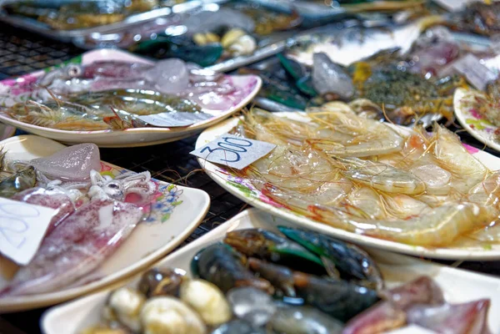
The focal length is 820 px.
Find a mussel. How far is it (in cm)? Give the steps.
Location: (339, 256)
Edges: (278, 226), (382, 280)
Size in pixels = sqrt((382 - 278)^2 + (280 - 226)^2) = 117 px
Physical size ≈ 8.1 cm
Distance from the camera = focal length * physical size / size in pixels = 820 * 8.1 / 117 = 56.8 cm
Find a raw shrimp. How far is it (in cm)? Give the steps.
Location: (415, 225)
Edges: (317, 219), (495, 217)
Size in pixels = sqrt((495 - 317)^2 + (219 - 217)^2) = 178 px
Physical size ≈ 13.0 cm
Distance from the camera = focal length * physical size / size in pixels = 820 * 13.0 / 178 = 59.9 cm
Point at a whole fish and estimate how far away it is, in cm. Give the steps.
Location: (361, 41)
Edges: (289, 54), (442, 21)
Size in pixels = sqrt((442 - 289)^2 + (54 - 21)^2) = 157 px
Physical size ≈ 20.7 cm
Distance from the camera = focal length * physical size / size in pixels = 820 * 20.7 / 157 = 108.1 cm
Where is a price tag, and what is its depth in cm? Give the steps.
Location: (233, 151)
Edges: (191, 152), (275, 146)
Size in pixels = sqrt((275 - 191)^2 + (152 - 146)^2) = 84 px
Physical size ≈ 7.1 cm
Distance from the camera = focal length * physical size / size in pixels = 820 * 7.1 / 84 = 69.3 cm
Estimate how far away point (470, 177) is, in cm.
67.5
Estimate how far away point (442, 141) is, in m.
0.72
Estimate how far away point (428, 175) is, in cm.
66.9
